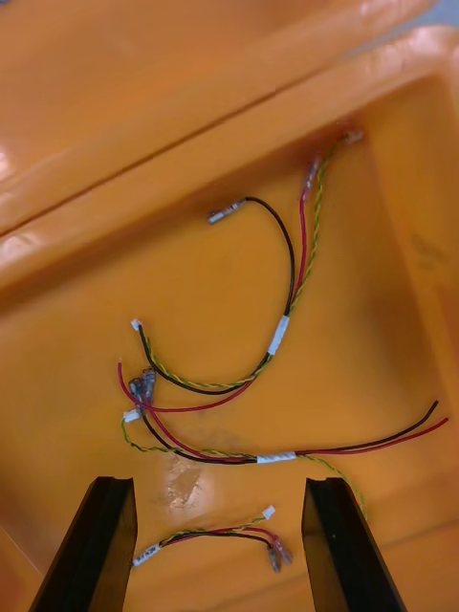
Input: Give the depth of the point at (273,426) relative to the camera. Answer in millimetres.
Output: 232
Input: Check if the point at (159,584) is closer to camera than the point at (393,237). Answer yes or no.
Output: no
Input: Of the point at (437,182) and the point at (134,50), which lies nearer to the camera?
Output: point at (437,182)
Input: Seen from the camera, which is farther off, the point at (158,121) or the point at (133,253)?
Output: point at (133,253)
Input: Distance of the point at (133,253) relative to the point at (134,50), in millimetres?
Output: 94
